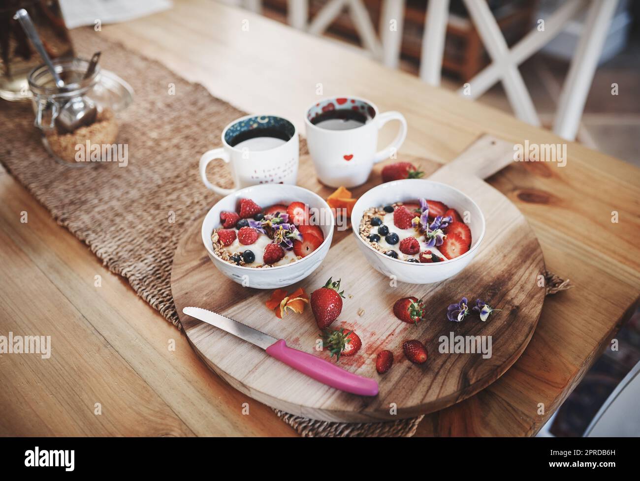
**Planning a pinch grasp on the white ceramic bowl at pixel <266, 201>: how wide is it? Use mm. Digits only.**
133

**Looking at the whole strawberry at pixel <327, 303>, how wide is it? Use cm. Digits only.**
3.1

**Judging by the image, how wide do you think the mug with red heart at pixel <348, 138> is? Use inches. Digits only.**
4.6

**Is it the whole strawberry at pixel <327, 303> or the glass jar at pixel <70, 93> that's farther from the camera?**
glass jar

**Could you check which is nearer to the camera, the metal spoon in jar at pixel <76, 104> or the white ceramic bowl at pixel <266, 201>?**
white ceramic bowl

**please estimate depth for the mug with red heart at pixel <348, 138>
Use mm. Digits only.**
828

